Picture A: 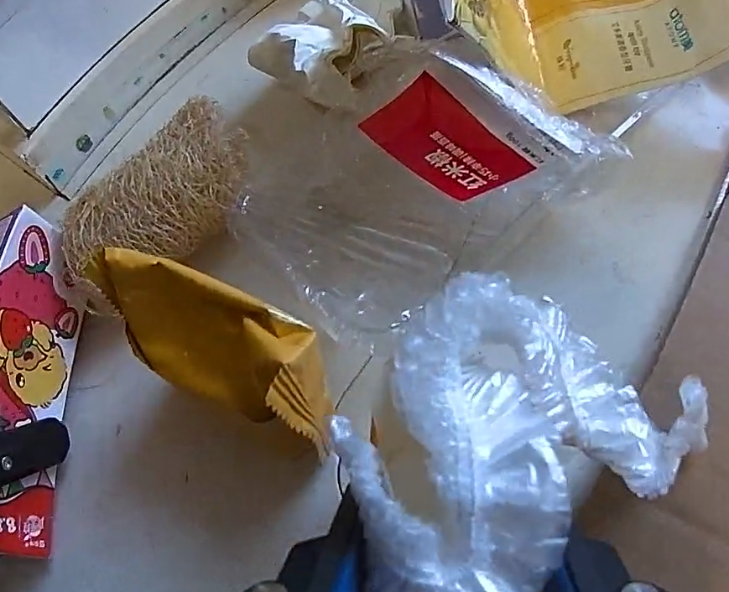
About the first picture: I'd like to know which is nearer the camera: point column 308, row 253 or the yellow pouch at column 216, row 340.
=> The yellow pouch at column 216, row 340
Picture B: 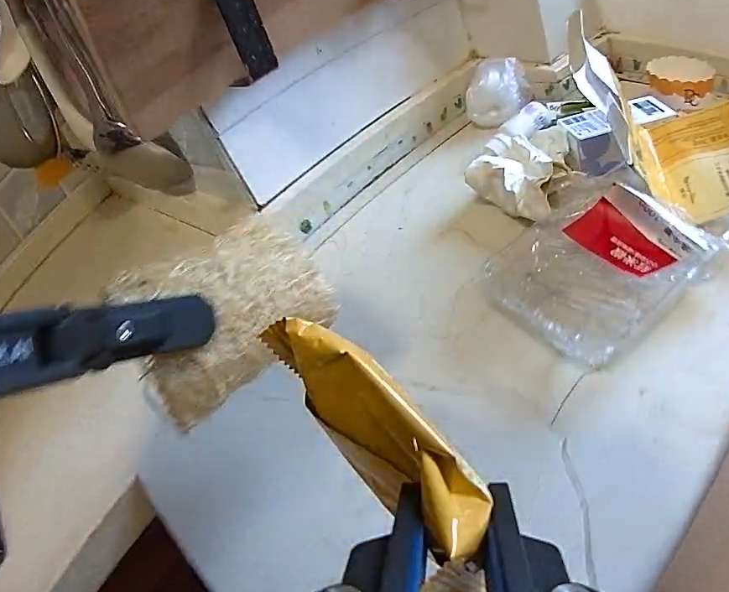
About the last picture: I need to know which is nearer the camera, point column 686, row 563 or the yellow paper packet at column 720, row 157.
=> Point column 686, row 563
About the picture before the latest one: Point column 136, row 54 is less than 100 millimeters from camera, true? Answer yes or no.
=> No
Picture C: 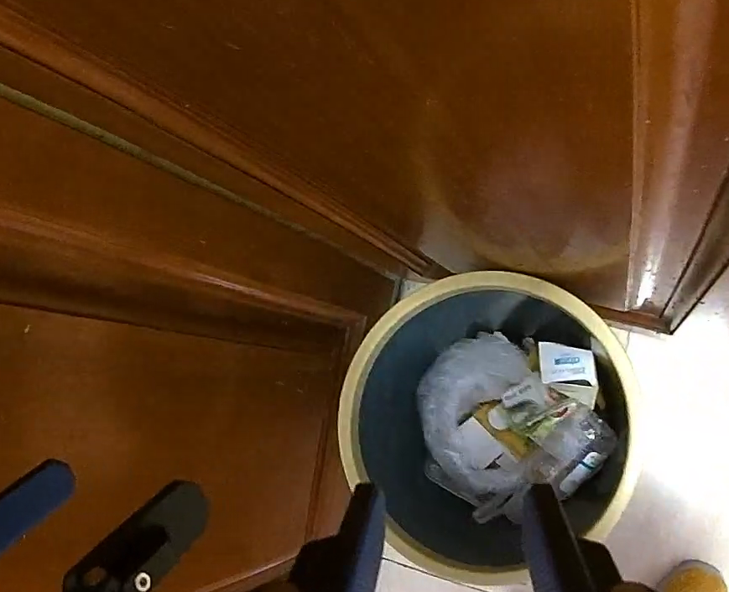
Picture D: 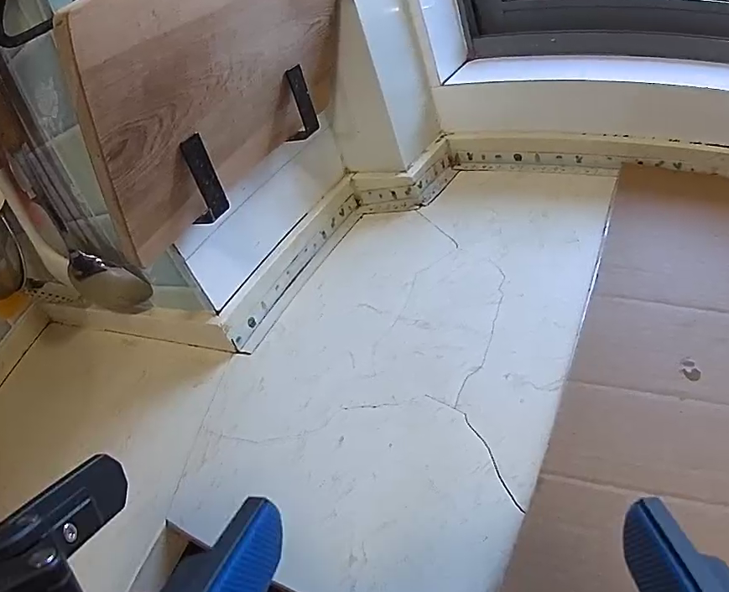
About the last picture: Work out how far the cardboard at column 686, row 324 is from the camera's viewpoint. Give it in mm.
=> 347 millimeters
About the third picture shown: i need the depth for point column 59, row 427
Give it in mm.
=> 261 millimeters
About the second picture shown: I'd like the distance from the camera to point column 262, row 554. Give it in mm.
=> 233 millimeters
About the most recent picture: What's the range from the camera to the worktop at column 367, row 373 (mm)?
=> 433 millimeters
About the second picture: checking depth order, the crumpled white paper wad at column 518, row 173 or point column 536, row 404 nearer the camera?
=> Point column 536, row 404
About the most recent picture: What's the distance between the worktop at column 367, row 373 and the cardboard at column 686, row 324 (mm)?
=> 268 millimeters
